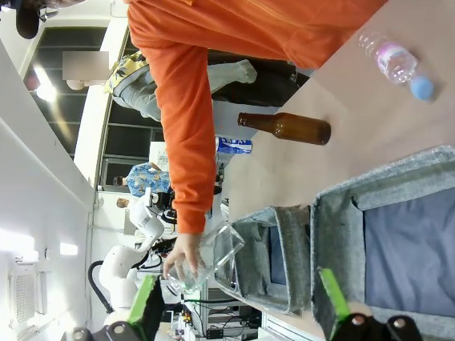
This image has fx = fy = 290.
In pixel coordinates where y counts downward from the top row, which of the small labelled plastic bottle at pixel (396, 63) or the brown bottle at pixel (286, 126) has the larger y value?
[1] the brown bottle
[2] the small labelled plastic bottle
[1]

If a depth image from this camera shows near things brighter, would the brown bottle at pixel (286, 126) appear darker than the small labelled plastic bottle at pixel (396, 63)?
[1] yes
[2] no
[1]

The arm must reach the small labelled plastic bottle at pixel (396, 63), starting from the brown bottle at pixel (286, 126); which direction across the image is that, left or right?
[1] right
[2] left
[1]

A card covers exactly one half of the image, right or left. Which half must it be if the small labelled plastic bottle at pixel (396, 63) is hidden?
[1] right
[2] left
[1]

